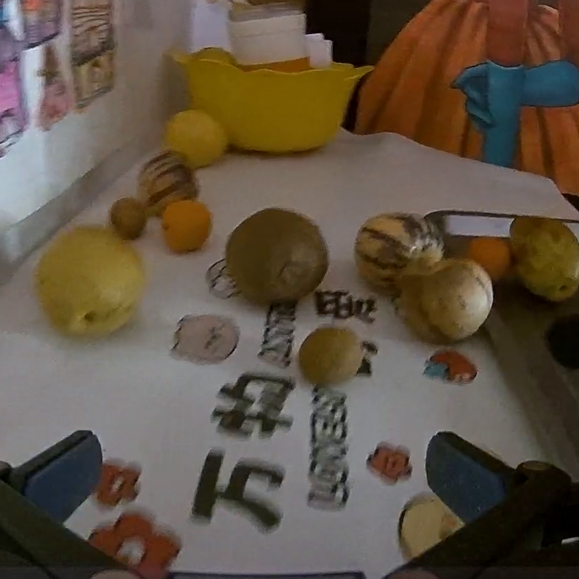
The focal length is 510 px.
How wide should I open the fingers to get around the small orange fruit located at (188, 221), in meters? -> Approximately 0.032 m.
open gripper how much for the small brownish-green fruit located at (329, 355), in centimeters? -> The small brownish-green fruit located at (329, 355): about 3.0 cm.
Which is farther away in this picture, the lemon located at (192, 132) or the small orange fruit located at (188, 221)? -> The farther one is the lemon.
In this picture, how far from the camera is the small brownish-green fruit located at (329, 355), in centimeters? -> Somewhere near 22.4 cm.
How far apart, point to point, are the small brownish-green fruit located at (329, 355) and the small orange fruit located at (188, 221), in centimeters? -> Straight line: 14.6 cm.
